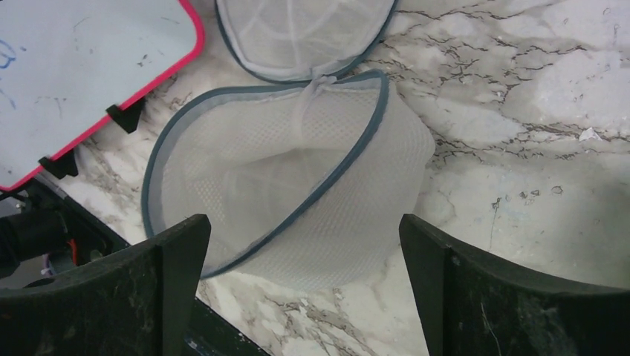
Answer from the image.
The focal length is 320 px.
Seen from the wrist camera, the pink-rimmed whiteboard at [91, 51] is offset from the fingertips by 7.7 in left.
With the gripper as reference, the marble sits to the right.
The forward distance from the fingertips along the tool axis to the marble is 4.1 in.
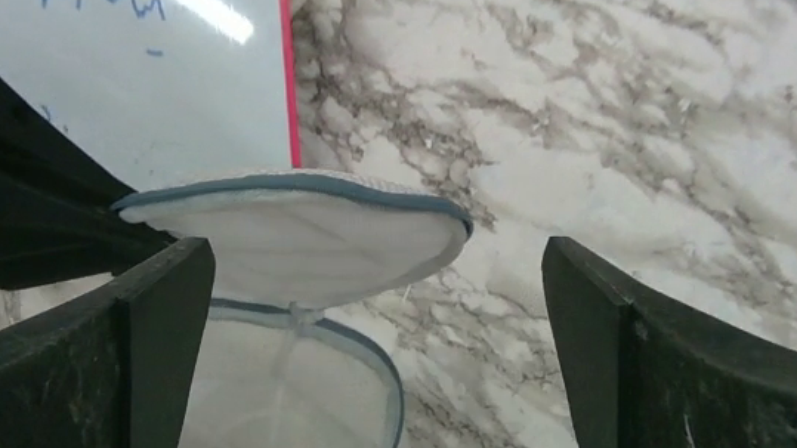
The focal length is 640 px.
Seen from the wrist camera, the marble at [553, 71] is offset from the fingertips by 5.3 in right.
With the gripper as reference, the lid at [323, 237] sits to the left.
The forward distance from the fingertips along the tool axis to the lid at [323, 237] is 2.1 in.
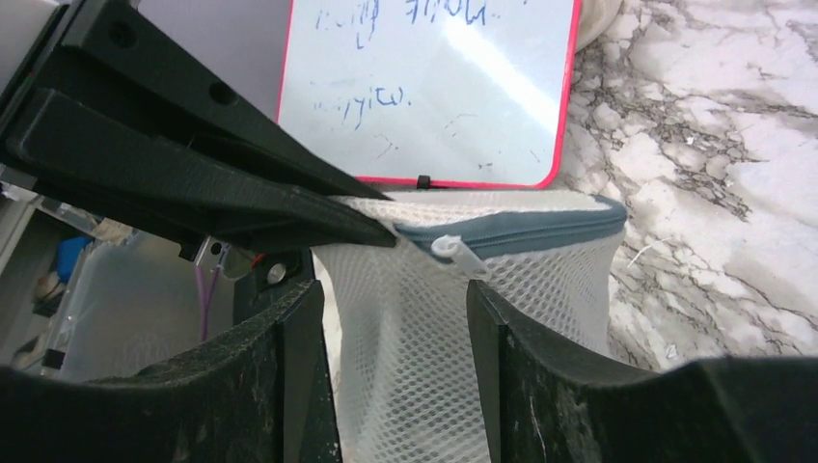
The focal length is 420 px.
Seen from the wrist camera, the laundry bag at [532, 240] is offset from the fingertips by 2.0 in right.
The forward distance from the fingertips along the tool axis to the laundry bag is 0.5 in.
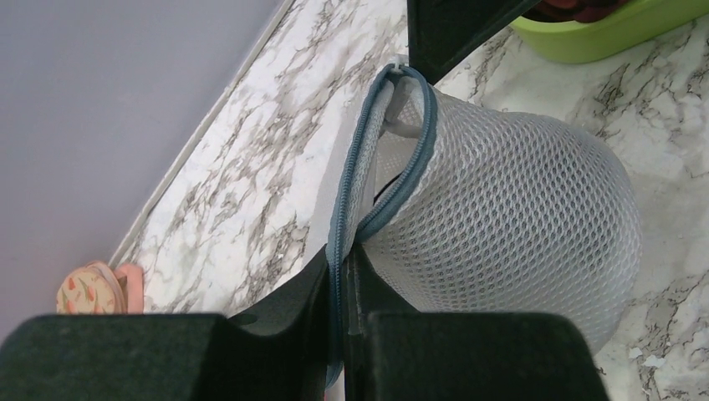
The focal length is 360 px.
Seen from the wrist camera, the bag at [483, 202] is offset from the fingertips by 2.2 in right.
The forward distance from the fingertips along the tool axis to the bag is 0.4 in.
